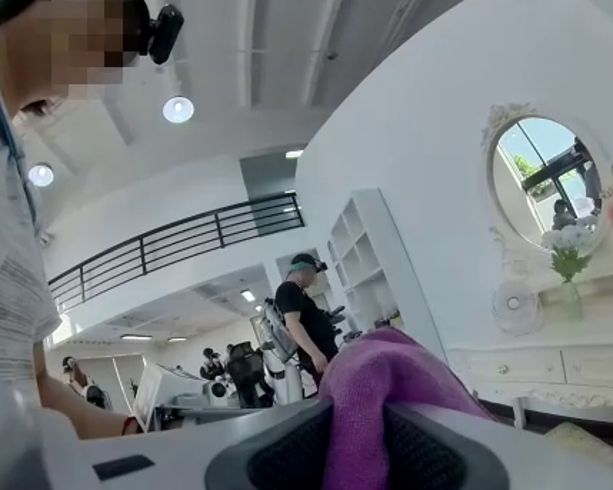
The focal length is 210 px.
What's the range from the camera to the spot at pixel [446, 239]? I need it in mm.
1099

Guess how far the spot at pixel [426, 162] is from the lens. I need it in mm.
1145

The spot at pixel [432, 439] from the spot at pixel [415, 276], distance? I need it in mm.
1604

Along the viewing direction, how far away is the spot at pixel [512, 322]? I need it in mm.
446

Distance between the spot at pixel [426, 162] and the spot at pixel [410, 172] please
I need it in mm.
158

